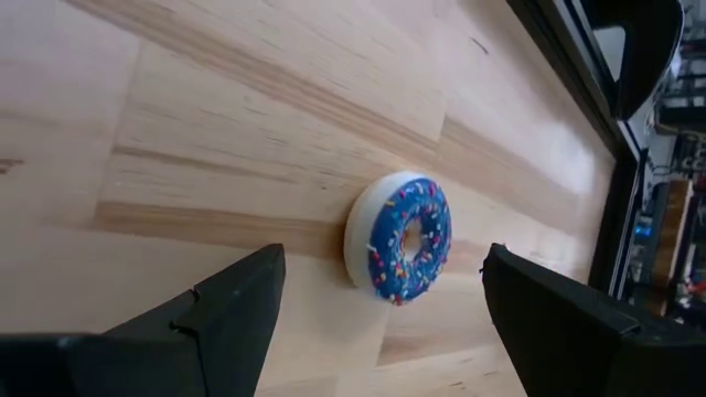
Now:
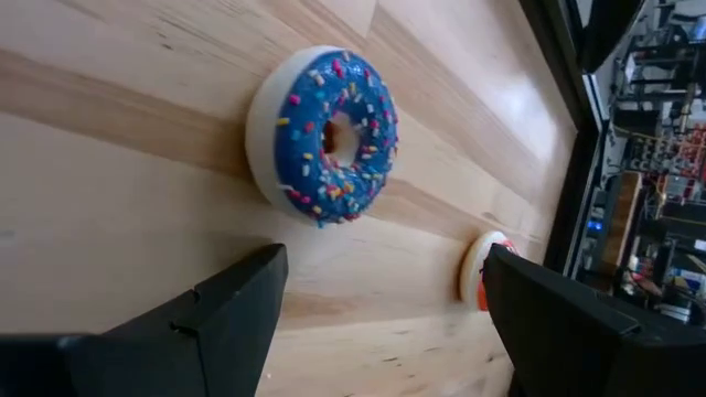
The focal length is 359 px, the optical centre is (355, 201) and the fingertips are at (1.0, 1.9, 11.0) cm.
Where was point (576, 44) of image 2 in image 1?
[609, 97]
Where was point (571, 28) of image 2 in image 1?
[603, 84]
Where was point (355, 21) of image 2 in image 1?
[431, 133]
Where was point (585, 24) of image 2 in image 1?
[616, 79]
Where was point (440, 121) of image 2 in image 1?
[492, 187]
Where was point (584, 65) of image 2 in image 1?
[618, 113]
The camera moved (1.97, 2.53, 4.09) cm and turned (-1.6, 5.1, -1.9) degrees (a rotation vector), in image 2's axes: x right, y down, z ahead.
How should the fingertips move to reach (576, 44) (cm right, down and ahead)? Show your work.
Same point in image 1: (609, 97)
Lens distortion: small
With the camera's turn undone = (609, 97) rotated by (1.6, -5.1, 1.9) degrees = (569, 100)
Shift in y = 100 - 44 = 56 px
Pixels from centre = 100 - 201 = -101 px
Depth = (focal length * move down - pixels from centre * move ahead) / shift = (359 * 2.53 - (-101) * 4.09) / 56 = (908.27 - (-413.09)) / 56 = 1321.36 / 56 = 23.6 cm
Right of the camera ≈ 14.7 cm
Down from the camera ≈ -10.5 cm
From the fingertips = (right, down, depth) - fingertips = (14.7, -10.5, 23.6) - (1.0, 1.9, 11.0) = (13.7, -12.4, 12.6) cm
Between the fingers? no
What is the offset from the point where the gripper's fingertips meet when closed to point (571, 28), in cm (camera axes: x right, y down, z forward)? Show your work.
Same point in image 1: (603, 84)
Lens distortion: small
With the camera's turn undone = (603, 84) rotated by (1.6, -5.1, 1.9) degrees = (564, 87)
Shift in y = 87 - 28 = 59 px
Pixels from centre = 87 - 201 = -114 px
Depth = (focal length * move down - pixels from centre * move ahead) / shift = (359 * 2.53 - (-114) * 4.09) / 59 = (908.27 - (-466.26)) / 59 = 1374.53 / 59 = 23.3 cm
Right of the camera ≈ 14.3 cm
Down from the camera ≈ -11.4 cm
From the fingertips = (right, down, depth) - fingertips = (14.3, -11.4, 23.3) - (1.0, 1.9, 11.0) = (13.3, -13.3, 12.3) cm
Between the fingers? no
